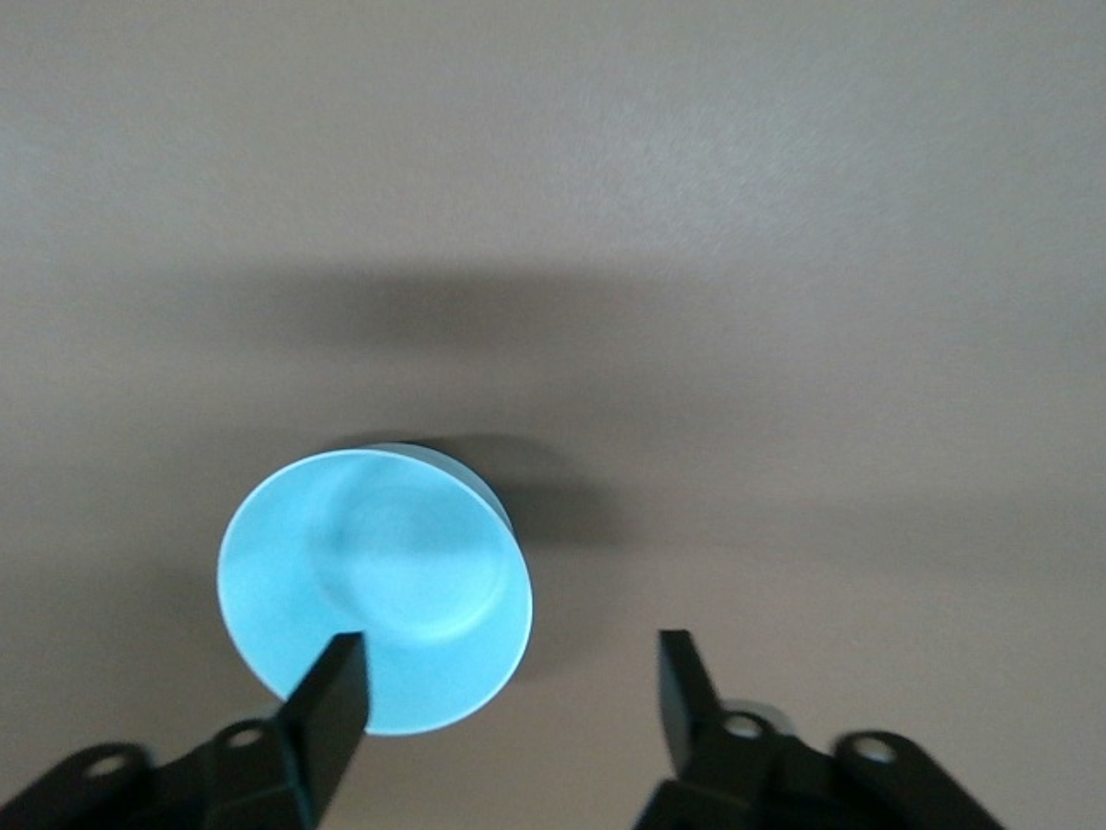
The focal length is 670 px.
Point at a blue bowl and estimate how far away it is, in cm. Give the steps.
Location: (382, 540)
Endpoints: (228, 629), (521, 555)
Size in the image = sqrt((521 - 228)**2 + (629 - 555)**2) = 302 px
True size ~ 11.8 cm
Depth = focal length * true size / size in the image = 670 * 11.8 / 302 = 26.2 cm
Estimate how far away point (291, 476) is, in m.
0.257
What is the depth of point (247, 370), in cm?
28.0
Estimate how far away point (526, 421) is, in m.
0.278
